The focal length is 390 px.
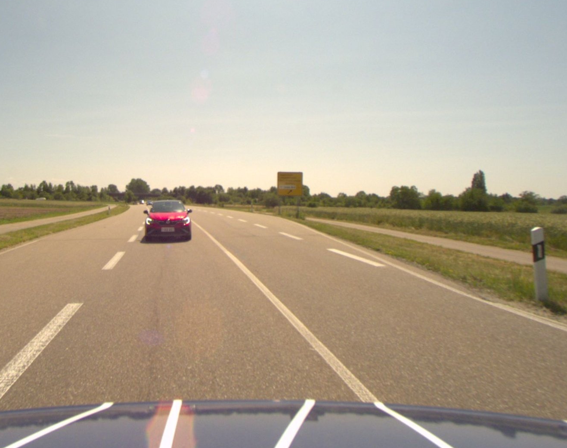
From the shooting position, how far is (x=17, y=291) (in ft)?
21.3

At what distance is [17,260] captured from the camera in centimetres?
991

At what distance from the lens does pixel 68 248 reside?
1244cm

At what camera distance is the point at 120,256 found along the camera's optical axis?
11060 millimetres

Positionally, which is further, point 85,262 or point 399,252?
point 399,252

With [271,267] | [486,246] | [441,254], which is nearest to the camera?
[271,267]

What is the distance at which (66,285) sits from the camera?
7117 millimetres

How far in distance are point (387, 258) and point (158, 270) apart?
6.26 meters

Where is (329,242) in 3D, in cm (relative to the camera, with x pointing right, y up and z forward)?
(146, -64, 1532)

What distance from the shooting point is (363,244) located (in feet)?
50.0

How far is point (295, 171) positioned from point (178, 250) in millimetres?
28133

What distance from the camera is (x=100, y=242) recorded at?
47.9 ft

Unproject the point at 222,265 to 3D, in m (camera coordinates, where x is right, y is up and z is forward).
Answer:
(-1.62, -1.04, 9.88)

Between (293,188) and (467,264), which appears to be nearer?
(467,264)

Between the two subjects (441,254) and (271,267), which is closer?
(271,267)

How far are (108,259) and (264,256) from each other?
451cm

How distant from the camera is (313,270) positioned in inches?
368

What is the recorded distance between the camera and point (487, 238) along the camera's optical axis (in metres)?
24.2

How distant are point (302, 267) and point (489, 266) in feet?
20.0

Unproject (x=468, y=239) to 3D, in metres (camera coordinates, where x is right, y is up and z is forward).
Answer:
(9.10, -0.71, 24.01)

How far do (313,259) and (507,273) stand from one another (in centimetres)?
496

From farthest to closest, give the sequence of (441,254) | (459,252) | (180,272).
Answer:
(459,252) > (441,254) > (180,272)

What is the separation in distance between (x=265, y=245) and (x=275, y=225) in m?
9.30
